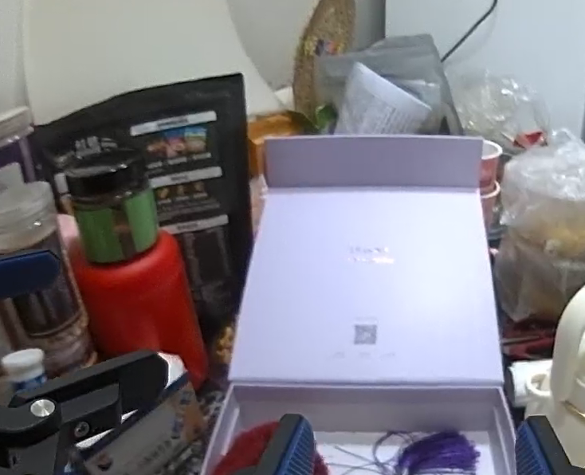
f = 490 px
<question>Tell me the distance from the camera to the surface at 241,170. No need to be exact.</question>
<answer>19 inches</answer>
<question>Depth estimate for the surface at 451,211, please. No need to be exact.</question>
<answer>18 inches</answer>
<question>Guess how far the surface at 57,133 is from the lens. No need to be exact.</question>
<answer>18 inches</answer>
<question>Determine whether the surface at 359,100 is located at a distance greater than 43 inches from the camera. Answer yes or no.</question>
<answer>No</answer>
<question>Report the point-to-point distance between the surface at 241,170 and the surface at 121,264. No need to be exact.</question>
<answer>6 inches</answer>
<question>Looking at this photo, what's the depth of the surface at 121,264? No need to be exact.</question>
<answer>15 inches</answer>
